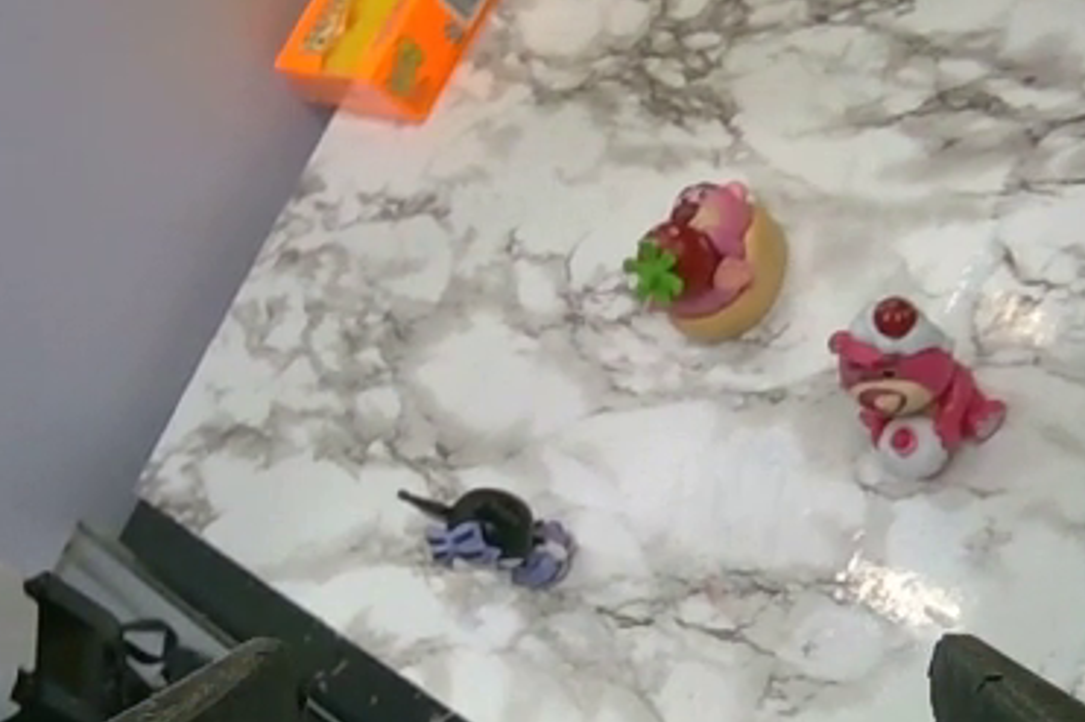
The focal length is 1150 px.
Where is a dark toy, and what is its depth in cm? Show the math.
Location: (489, 527)
Edges: (475, 561), (494, 490)
Size in the image = √((494 - 475)² + (561 - 490)²) = 73 px
Actual size ≈ 2.8 cm
Depth = focal length × actual size / size in the image = 1150 × 2.8 / 73 = 44.1 cm
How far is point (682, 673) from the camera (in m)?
0.426
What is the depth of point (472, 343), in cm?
57.9
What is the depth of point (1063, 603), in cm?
35.0
